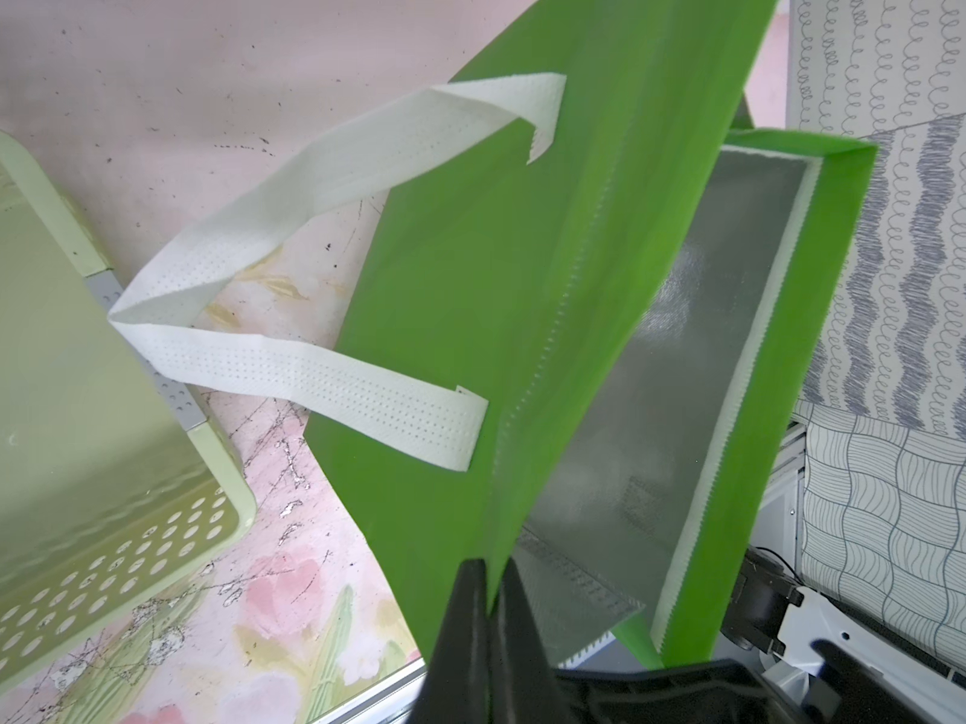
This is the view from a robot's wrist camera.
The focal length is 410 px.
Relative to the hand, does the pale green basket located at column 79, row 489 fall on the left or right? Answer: left
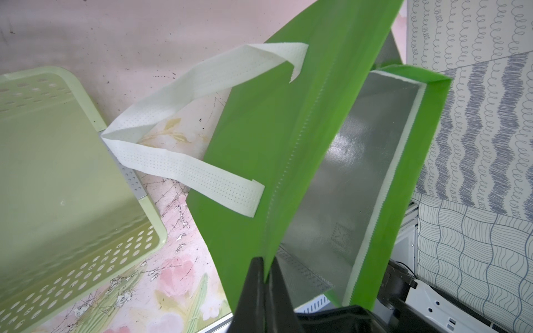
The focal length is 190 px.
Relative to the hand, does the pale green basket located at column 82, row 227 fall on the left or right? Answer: left
